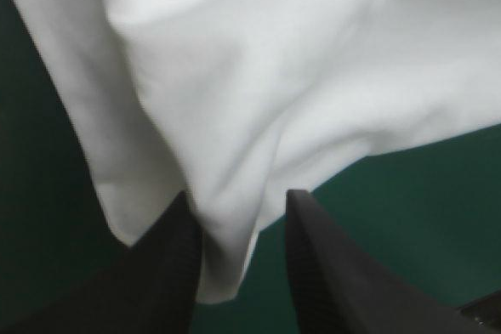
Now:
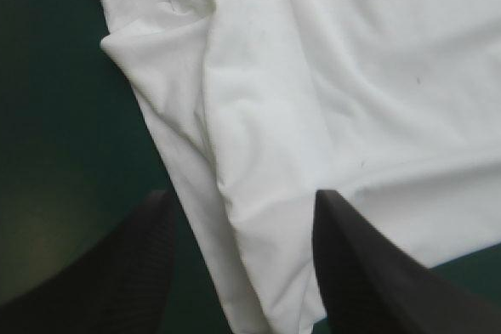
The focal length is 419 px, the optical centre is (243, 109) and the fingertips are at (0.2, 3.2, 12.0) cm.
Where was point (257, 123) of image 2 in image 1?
out of view
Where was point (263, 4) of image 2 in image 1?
out of view
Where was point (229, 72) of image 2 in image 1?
out of view
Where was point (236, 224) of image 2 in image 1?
[124, 29]
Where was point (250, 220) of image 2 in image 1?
[159, 23]
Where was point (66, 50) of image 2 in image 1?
out of view
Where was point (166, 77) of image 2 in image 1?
out of view
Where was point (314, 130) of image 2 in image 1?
out of view
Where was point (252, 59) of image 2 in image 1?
out of view
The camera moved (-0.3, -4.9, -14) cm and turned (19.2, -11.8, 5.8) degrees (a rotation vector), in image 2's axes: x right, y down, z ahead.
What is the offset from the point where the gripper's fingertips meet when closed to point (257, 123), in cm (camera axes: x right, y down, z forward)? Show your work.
Same point in image 1: out of view, so can't triangulate
Depth ≈ 28.1 cm
Right of the camera = (x - centre x) * depth / focal length = (257 - 243) * 28.1 / 419 = 0.9 cm
Down from the camera = (y - centre y) * depth / focal length = (123 - 109) * 28.1 / 419 = 0.9 cm
Offset = (right, down, depth) - fingertips = (0.9, 0.9, 28.1) - (0.2, 3.2, 12.0) = (0.7, -2.3, 16.1) cm
If I closed now, would that point be between the fingertips? no
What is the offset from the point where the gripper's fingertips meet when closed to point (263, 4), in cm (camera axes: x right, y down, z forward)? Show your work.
Same point in image 1: out of view, so can't triangulate
Depth ≈ 29.4 cm
Right of the camera = (x - centre x) * depth / focal length = (263 - 243) * 29.4 / 419 = 1.4 cm
Down from the camera = (y - centre y) * depth / focal length = (4 - 109) * 29.4 / 419 = -7.4 cm
Offset = (right, down, depth) - fingertips = (1.4, -7.4, 29.4) - (0.2, 3.2, 12.0) = (1.2, -10.6, 17.4) cm
If I closed now, would that point be between the fingertips? no
